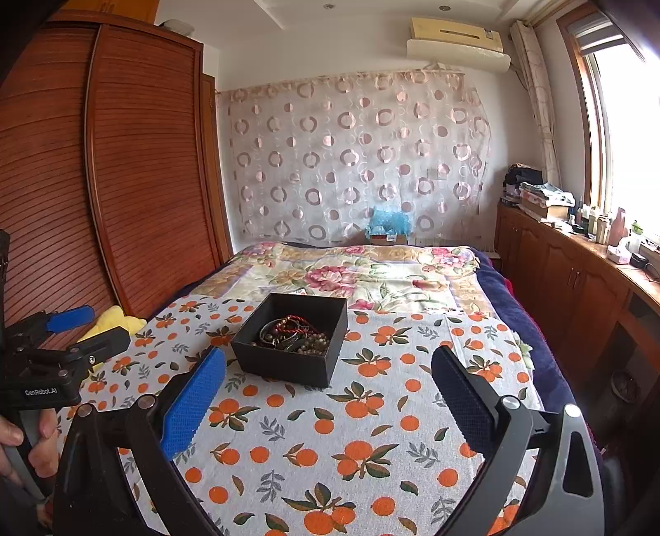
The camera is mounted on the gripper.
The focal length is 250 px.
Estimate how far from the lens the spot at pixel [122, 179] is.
Close to 0.71 metres.
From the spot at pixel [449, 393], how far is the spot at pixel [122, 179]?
About 1.16 metres.
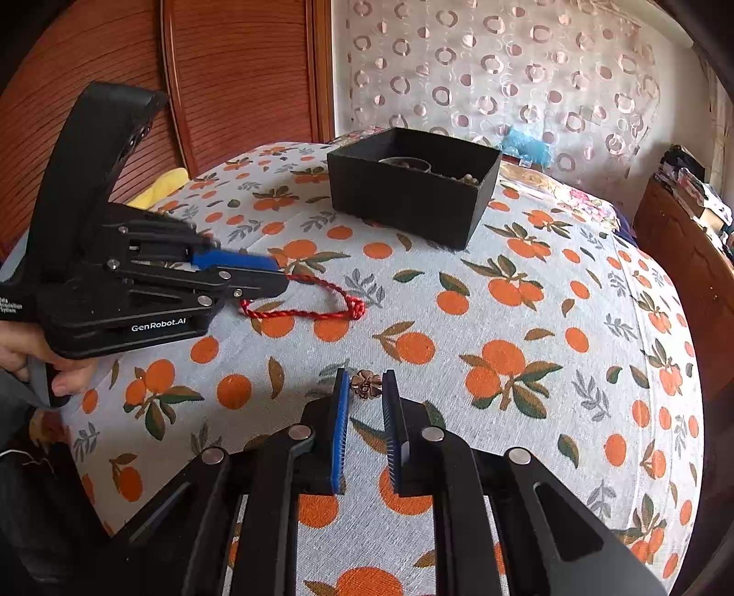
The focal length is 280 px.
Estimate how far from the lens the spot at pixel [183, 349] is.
Close to 0.15 metres.
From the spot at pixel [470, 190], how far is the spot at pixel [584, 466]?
About 0.18 metres.
